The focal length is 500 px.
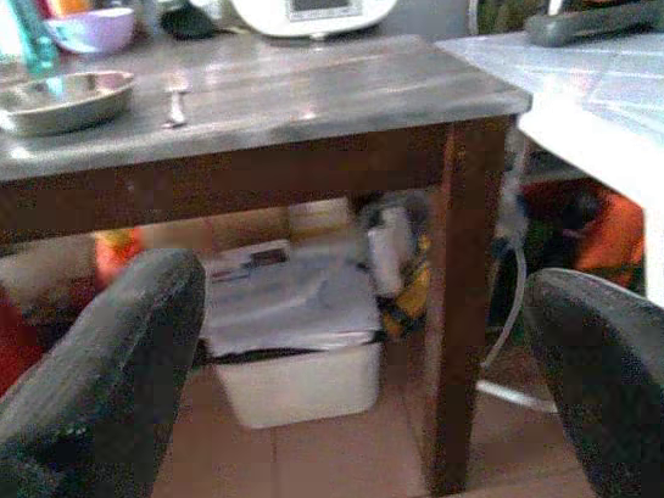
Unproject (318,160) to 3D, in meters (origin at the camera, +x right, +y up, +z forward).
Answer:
(-0.014, 0.088, 0.488)

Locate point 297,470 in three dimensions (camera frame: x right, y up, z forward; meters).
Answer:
(-0.066, -0.425, 0.940)

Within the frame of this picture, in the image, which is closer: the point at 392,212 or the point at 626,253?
the point at 626,253

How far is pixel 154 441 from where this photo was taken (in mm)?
75

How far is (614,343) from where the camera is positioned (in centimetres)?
7.2

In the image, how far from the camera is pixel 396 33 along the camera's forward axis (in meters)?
0.786

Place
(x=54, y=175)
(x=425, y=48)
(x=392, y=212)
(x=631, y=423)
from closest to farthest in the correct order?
1. (x=631, y=423)
2. (x=54, y=175)
3. (x=425, y=48)
4. (x=392, y=212)

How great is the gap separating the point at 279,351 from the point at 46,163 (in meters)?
0.571

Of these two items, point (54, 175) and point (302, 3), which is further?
point (302, 3)

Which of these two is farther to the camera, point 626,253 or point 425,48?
point 626,253

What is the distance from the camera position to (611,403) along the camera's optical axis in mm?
72

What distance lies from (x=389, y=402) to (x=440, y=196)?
633 mm

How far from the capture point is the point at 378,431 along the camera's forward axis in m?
0.993

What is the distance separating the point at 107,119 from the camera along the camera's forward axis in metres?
0.497

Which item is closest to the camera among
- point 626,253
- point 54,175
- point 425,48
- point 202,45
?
point 54,175

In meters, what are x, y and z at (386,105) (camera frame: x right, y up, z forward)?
(0.051, 0.135, 0.461)

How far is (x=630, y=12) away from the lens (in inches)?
24.66

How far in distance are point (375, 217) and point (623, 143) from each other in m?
0.792

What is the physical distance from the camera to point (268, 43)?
2.649 feet

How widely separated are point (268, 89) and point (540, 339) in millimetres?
505

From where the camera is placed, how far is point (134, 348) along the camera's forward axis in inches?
2.63

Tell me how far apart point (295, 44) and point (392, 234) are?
467 millimetres

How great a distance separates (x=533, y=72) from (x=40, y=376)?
57.2cm
